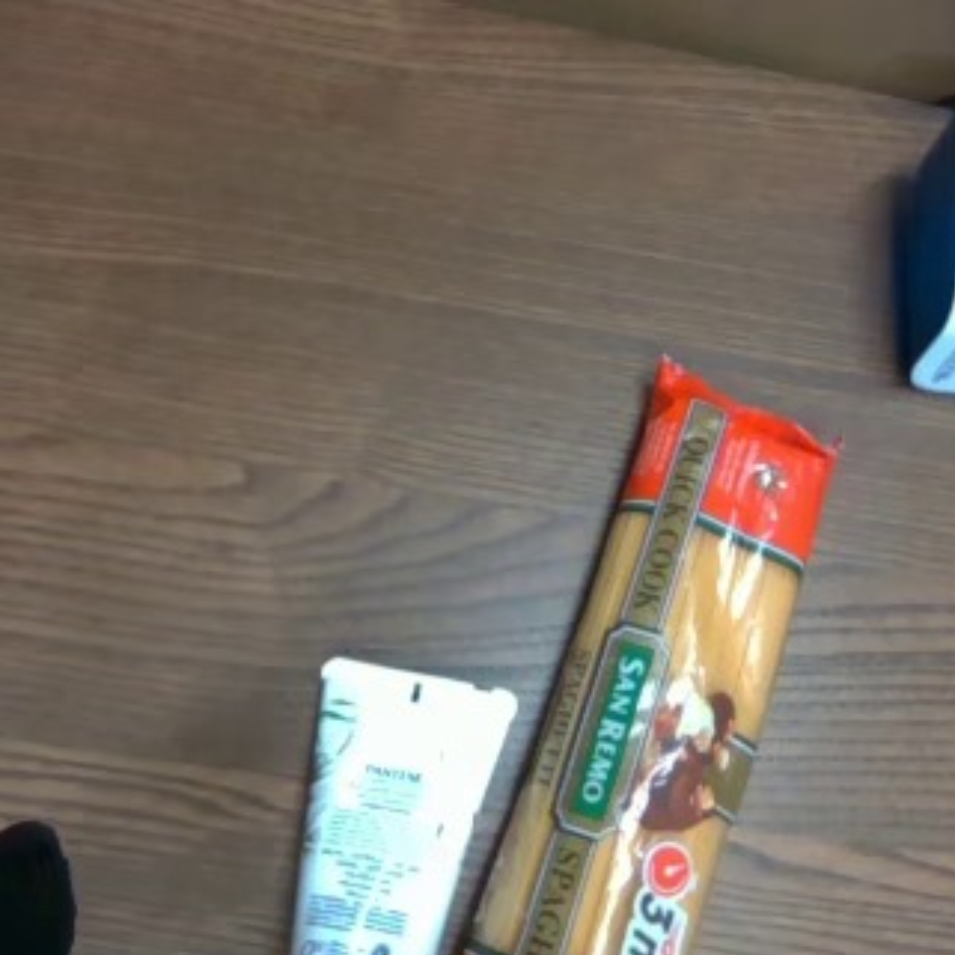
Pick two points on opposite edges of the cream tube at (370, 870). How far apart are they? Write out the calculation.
Actual size ≈ 5.7 cm
Edge pixels: (300, 863), (457, 880)
Size in the image = √((457 - 300)² + (880 - 863)²) = 158 px
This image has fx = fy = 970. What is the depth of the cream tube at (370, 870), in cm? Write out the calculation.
Depth = focal length × actual size / size in the image = 970 × 5.7 / 158 = 35.0 cm
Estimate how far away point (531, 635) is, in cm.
40.2
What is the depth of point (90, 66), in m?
0.442
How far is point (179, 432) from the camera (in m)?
0.403
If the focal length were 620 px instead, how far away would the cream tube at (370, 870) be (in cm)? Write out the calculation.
Depth = focal length × actual size / size in the image = 620 × 5.7 / 158 = 22.4 cm
